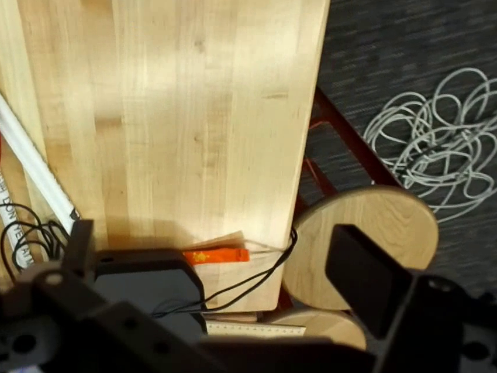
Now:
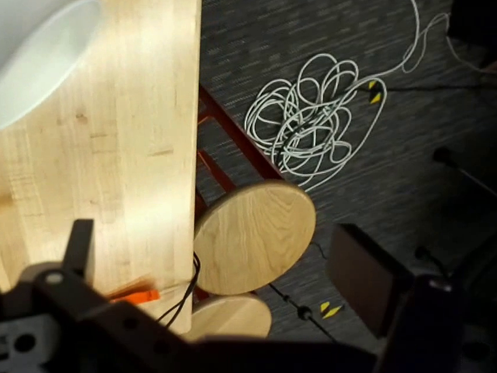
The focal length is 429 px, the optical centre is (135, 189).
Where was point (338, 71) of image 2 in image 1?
[487, 90]
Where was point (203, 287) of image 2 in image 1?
[292, 292]
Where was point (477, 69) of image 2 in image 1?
out of view
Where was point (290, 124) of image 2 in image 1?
[418, 144]
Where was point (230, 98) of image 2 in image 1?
[351, 107]
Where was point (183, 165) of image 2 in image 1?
[296, 115]
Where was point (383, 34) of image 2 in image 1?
out of view
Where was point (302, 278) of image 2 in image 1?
hidden
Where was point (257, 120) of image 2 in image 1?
[379, 136]
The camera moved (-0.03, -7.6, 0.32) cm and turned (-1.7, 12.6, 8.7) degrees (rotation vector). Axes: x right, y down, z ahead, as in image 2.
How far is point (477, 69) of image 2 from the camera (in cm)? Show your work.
In image 1: out of view, so can't triangulate
Depth by eye ≈ 186.7 cm
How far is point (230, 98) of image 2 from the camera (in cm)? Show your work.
In image 1: (351, 107)
Lens distortion: small
Corrected for the turn = (351, 107) rotated by (1.7, -12.6, -8.7) degrees = (230, 78)
Disparity in y = 78 - 98 = -20 px
Pixels from centre = 78 - 189 = -111 px
Depth = (focal length * move down - pixels from centre * move ahead) / disparity = (429 * (-7.6) - (-111) * 0.32) / (-20) = (-3260.4 - (-35.52)) / (-20) = -3224.88 / (-20) = 161.2 cm
